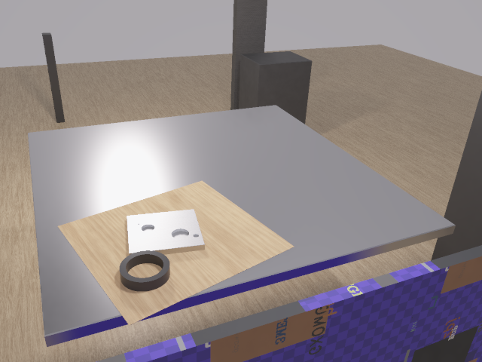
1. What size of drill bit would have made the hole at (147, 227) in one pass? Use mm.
31
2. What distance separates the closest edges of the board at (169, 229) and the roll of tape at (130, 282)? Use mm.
9
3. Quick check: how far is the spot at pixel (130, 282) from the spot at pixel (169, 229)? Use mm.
198
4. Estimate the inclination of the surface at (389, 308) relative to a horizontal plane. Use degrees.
90
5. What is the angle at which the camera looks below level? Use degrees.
28
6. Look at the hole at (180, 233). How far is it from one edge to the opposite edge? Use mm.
41
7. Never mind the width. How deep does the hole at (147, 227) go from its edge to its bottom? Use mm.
7
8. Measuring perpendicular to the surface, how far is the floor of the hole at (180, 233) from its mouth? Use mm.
7
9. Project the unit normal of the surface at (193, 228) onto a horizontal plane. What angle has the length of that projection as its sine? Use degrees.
0
